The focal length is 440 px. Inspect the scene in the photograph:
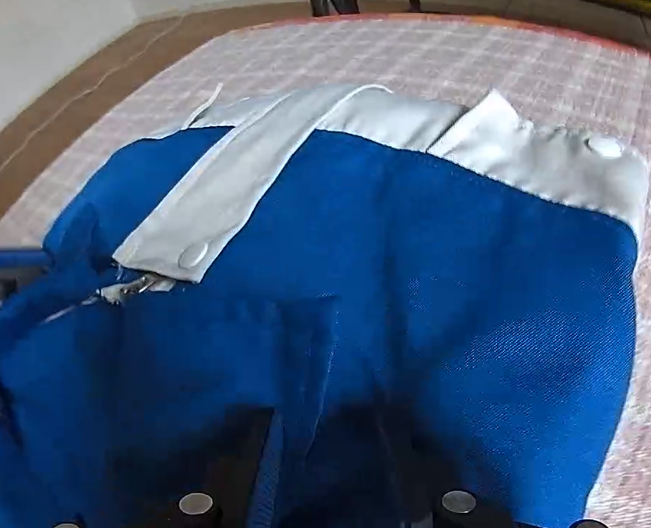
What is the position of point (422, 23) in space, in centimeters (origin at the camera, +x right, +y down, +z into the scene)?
(10.4, -26.7, 42.4)

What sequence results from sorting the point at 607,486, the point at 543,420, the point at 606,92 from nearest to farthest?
the point at 543,420 < the point at 607,486 < the point at 606,92

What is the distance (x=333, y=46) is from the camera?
0.434m

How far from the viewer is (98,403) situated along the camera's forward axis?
0.134 meters

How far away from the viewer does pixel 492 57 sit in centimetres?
33.7

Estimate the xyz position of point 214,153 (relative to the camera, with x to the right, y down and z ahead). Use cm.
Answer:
(-5.3, -5.4, 20.4)

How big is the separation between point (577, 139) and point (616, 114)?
0.501 ft

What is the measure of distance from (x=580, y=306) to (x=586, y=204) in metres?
0.046

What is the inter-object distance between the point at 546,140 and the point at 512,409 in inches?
4.71

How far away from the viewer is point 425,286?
5.03 inches

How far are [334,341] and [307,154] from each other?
91 millimetres

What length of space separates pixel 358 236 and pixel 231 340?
0.056 meters

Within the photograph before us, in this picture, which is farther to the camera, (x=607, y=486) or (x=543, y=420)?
(x=607, y=486)

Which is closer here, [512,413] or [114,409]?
[512,413]

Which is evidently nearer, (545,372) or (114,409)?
(545,372)

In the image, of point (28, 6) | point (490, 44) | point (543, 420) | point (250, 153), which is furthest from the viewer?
point (28, 6)

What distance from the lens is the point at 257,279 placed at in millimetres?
151

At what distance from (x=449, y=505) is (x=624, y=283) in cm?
8.6

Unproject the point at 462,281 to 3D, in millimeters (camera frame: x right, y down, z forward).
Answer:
(40, 5, 125)

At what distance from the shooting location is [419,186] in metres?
0.157

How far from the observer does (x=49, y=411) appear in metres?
0.141

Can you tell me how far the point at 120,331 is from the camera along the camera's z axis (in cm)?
14.8

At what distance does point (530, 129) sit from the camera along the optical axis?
0.172 metres
